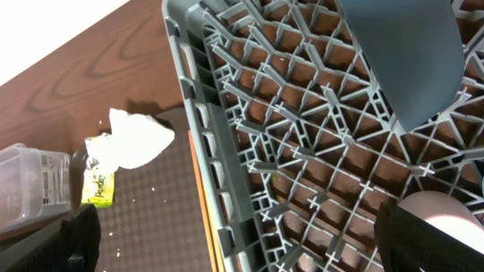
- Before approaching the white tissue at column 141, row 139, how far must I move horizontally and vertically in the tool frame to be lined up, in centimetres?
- Left 16.6 cm, down 15.3 cm.
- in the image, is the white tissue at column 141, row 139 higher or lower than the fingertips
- Higher.
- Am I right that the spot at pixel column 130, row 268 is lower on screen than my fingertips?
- Yes.
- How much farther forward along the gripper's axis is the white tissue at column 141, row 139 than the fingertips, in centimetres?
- 34.8 cm.
